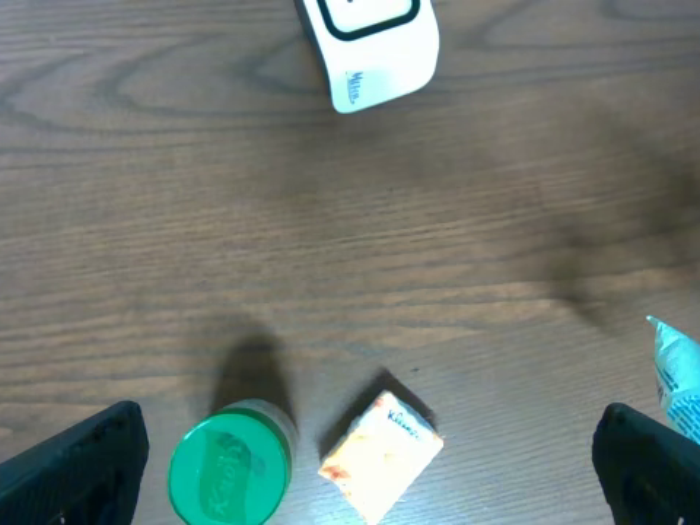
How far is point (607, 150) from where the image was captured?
39.4cm

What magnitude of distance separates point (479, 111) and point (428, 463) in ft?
0.920

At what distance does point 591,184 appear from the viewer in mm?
388

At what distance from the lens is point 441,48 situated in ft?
1.333

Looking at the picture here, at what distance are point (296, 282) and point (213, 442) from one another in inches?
5.39

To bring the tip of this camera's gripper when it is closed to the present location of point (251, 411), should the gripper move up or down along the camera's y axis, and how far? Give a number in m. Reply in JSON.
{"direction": "down", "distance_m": 0.054}

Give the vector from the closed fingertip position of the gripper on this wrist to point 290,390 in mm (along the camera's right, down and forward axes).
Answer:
(-46, 60, 254)

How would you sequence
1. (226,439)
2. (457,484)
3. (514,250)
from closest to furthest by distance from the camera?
(226,439) < (457,484) < (514,250)

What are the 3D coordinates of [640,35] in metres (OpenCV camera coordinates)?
(0.264, -0.206, 0.416)

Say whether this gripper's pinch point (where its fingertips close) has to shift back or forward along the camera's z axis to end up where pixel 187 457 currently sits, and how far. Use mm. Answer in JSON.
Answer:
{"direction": "forward", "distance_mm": 165}

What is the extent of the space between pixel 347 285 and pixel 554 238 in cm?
17.2

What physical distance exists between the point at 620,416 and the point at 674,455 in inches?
0.60

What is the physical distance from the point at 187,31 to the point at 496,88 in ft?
0.872

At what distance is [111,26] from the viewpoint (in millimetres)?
399

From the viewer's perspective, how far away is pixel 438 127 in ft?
1.287

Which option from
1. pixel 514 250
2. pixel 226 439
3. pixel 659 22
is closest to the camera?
pixel 226 439

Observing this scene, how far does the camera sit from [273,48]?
1.313 feet

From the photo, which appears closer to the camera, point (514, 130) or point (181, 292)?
point (181, 292)

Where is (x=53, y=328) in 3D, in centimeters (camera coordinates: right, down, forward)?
(-21.7, 4.8, 35.1)

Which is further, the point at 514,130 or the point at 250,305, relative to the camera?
the point at 514,130

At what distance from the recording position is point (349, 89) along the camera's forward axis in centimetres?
36.0

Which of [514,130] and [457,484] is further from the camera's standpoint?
[514,130]

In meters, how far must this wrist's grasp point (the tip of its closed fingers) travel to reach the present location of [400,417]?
0.238

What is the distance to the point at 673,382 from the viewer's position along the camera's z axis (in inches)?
8.52

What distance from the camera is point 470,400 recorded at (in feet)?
1.155

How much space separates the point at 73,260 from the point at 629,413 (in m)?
0.380

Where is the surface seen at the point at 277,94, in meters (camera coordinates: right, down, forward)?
(-0.059, -0.139, 0.393)
